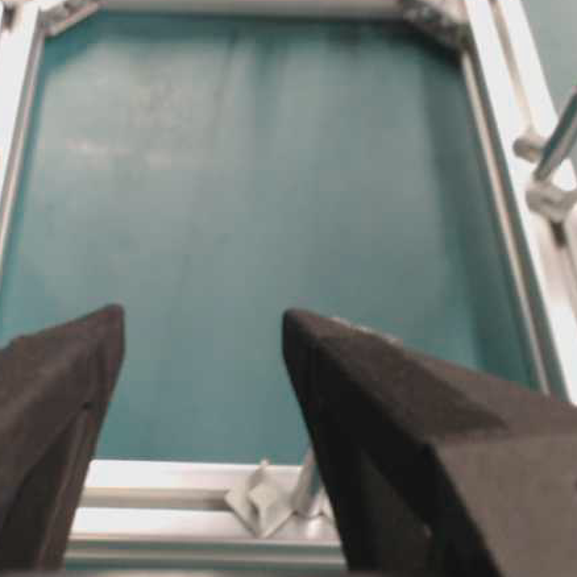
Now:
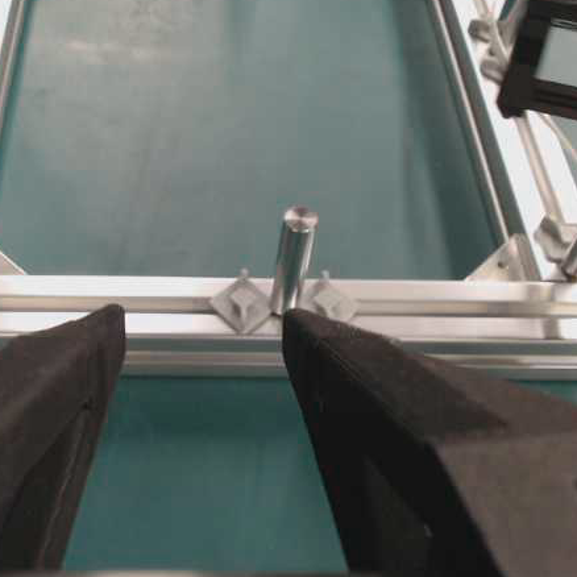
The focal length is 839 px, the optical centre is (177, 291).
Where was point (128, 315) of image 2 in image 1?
[136, 509]
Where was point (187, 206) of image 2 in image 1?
[202, 352]
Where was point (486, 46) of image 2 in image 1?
[532, 169]
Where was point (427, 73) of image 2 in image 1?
[464, 186]
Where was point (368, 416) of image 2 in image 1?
on the gripper
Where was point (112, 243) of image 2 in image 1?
[121, 398]
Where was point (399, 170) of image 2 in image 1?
[432, 310]
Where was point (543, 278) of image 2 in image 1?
out of view
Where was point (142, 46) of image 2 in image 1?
[157, 149]
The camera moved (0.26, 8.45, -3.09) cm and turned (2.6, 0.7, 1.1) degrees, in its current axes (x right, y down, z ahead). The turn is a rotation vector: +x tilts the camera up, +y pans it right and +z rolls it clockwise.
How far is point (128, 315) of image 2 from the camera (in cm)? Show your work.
Match in image 1: (136, 509)
Lens distortion: small
Corrected for the turn = (136, 509) rotated by (-2.6, -0.7, -1.1) degrees = (130, 551)
Parallax in y = 551 − 315 = 236 px
Pixels from centre = 551 − 291 = 260 px
Depth = (focal length × move down − pixels from centre × move ahead) ÷ parallax = (839 × 8.45 − 260 × (-3.09)) ÷ 236 = (7089.55 − (-803.4)) ÷ 236 = 7892.95 ÷ 236 = 33.4 cm
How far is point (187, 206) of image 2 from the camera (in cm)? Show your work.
Match in image 1: (202, 352)
Lens distortion: small
Corrected for the turn = (202, 352) rotated by (-2.6, -0.7, -1.1) degrees = (193, 390)
Parallax in y = 390 − 206 = 184 px
Pixels from centre = 390 − 291 = 99 px
Depth = (focal length × move down − pixels from centre × move ahead) ÷ parallax = (839 × 8.45 − 99 × (-3.09)) ÷ 184 = (7089.55 − (-305.91)) ÷ 184 = 7395.46 ÷ 184 = 40.2 cm
